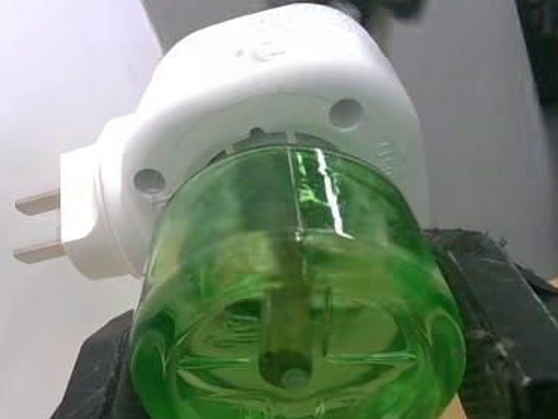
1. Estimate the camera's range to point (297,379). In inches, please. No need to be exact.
about 3 inches
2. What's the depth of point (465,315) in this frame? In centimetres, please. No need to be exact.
about 7 centimetres
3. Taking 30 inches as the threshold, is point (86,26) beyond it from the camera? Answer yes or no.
no
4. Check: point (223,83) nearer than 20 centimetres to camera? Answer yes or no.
yes
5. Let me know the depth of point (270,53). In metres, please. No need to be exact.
about 0.10 metres
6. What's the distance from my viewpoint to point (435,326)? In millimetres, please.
about 70 millimetres
